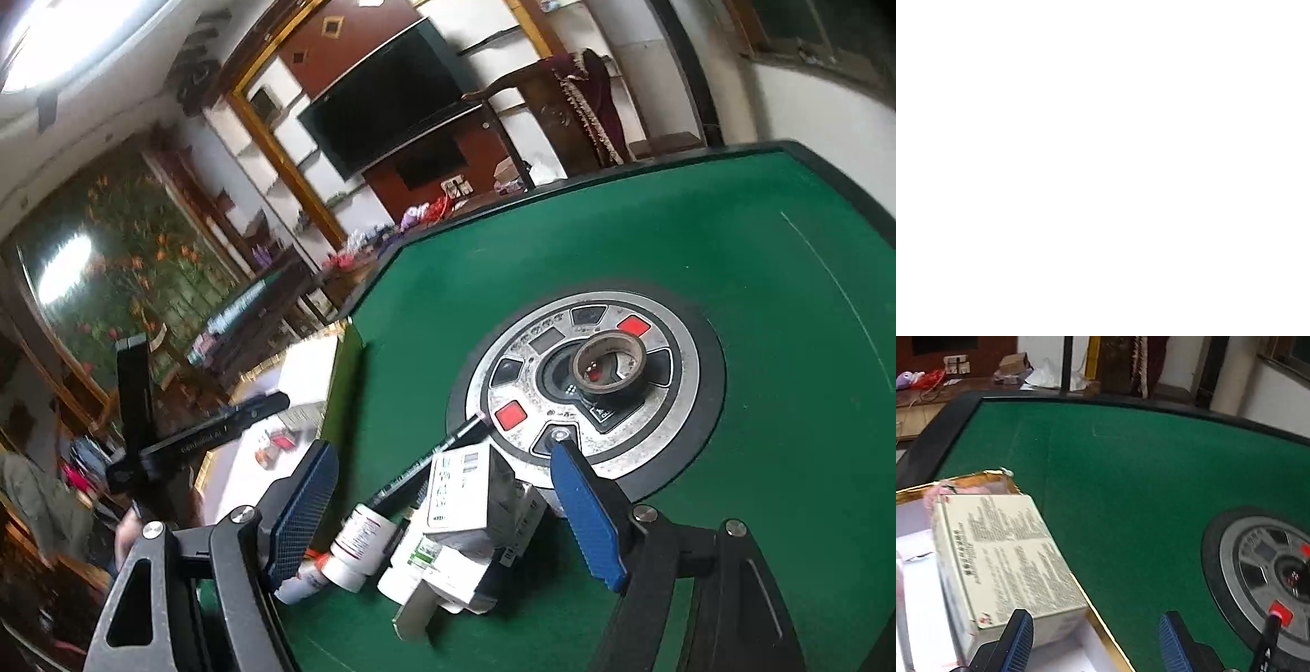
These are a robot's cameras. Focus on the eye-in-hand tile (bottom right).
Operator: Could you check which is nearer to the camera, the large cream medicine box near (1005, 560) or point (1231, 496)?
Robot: The large cream medicine box near (1005, 560).
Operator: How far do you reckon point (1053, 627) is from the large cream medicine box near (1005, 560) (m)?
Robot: 0.048 meters.
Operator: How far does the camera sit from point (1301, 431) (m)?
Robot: 1.478 meters.
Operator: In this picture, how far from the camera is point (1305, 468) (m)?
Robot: 0.520 meters.
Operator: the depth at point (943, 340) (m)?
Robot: 1.747 meters.
